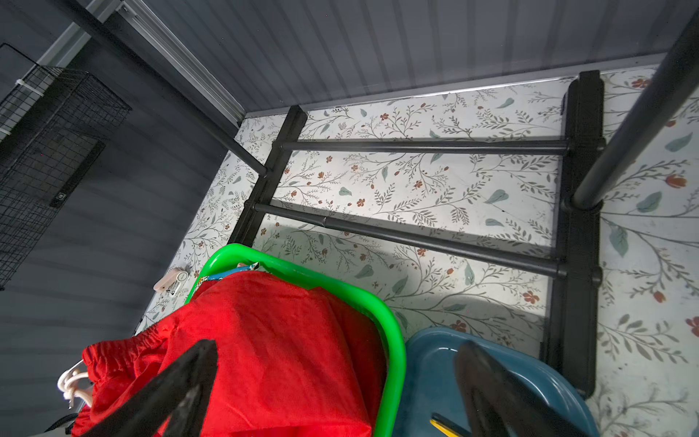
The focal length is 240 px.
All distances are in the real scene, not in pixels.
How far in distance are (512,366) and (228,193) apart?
664mm

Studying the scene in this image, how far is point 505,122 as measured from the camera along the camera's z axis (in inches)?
15.62

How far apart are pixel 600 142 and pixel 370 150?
312 millimetres

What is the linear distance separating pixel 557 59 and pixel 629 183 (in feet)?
0.758

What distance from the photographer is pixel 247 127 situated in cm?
76.6

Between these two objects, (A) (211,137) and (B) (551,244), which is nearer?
(B) (551,244)

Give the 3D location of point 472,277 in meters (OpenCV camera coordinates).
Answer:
(0.182, 0.079, 0.332)

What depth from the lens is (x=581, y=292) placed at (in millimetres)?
249

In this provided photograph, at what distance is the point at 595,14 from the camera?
342 millimetres

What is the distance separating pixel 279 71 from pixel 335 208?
399mm

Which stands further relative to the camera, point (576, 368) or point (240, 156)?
point (240, 156)

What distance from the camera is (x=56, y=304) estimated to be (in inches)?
21.60

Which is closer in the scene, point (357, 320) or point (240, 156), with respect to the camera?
point (357, 320)

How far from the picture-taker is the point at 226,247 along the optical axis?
0.435 metres

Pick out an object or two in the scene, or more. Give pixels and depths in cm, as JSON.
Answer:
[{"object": "blue tray", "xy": [431, 370], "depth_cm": 30.7}, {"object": "green basket", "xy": [393, 359], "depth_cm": 25.0}]

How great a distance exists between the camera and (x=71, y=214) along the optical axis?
1.805 ft

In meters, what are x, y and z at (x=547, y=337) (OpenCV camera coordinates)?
(0.225, 0.124, 0.263)

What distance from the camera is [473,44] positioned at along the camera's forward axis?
428 mm
